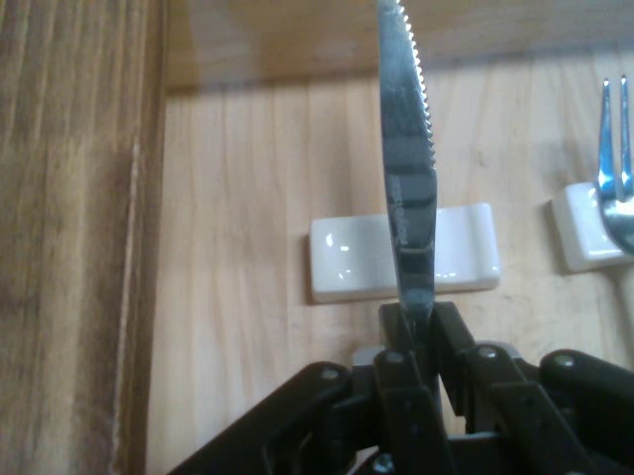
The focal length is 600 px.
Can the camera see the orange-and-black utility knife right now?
No.
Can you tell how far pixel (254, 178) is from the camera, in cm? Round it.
26 cm.
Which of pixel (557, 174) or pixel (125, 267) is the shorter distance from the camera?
Pixel (125, 267).
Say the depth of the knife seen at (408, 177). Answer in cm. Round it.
17 cm.
